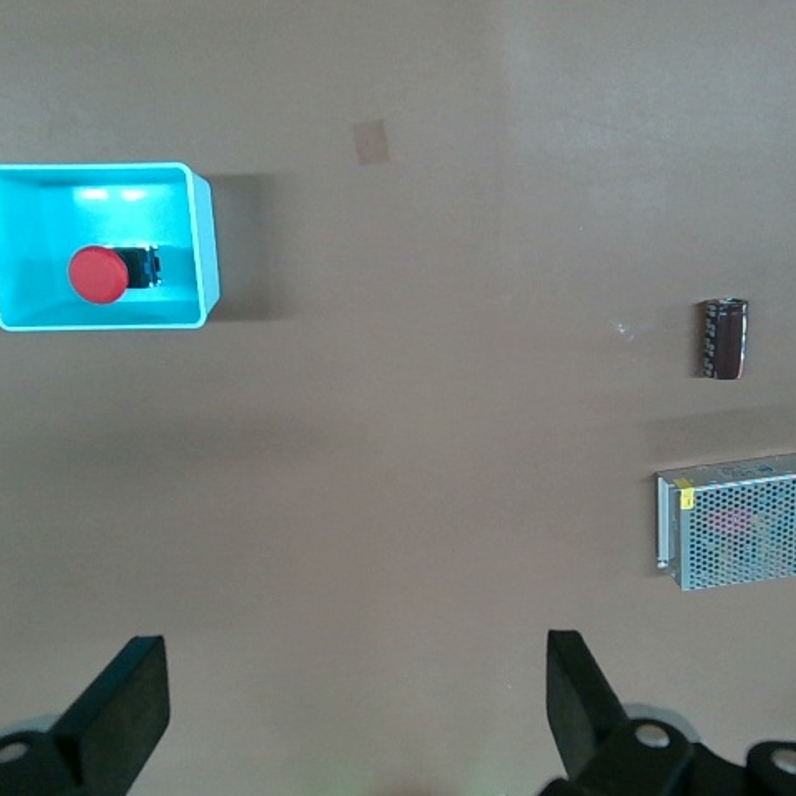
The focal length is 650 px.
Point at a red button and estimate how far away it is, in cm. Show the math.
Location: (100, 277)
Edge pixels: (78, 294), (117, 255)
Size in pixels = √((117 − 78)² + (294 − 255)²) = 55 px
Real size ≈ 3.7 cm
Distance from the camera = focal length × real size / size in pixels = 650 × 3.7 / 55 = 43.7 cm
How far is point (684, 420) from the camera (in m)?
0.546
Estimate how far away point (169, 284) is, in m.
0.500
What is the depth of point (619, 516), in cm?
57.2
